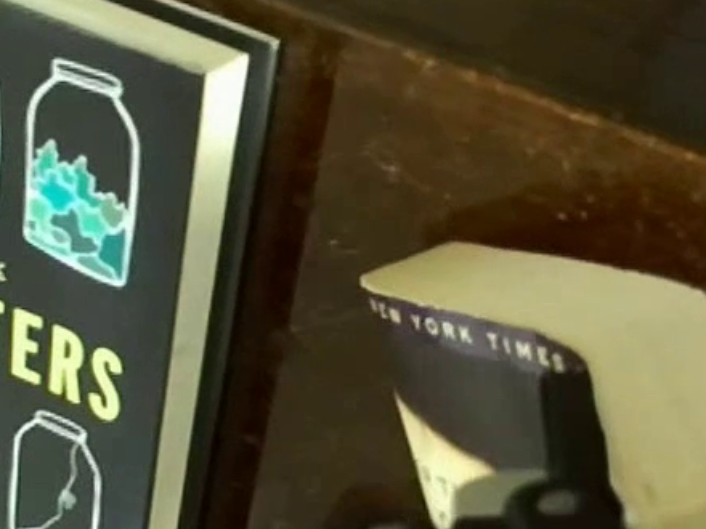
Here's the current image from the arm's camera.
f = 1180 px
The actual distance between the spot at pixel (254, 303) and the spot at pixel (604, 428) is close to 142mm.
For the spot at pixel (453, 308) versus the spot at pixel (254, 303), closer to the camera is the spot at pixel (453, 308).
The actual distance between the spot at pixel (271, 44) and the spot at pixel (125, 111) is close to 34mm.
The range from the camera to the spot at pixel (271, 44) is 248mm.
Seen from the camera, of the spot at pixel (480, 337) and the spot at pixel (650, 459) the further one is the spot at pixel (480, 337).
Between the spot at pixel (125, 111) and the spot at pixel (604, 428), the more distant from the lens is the spot at pixel (125, 111).
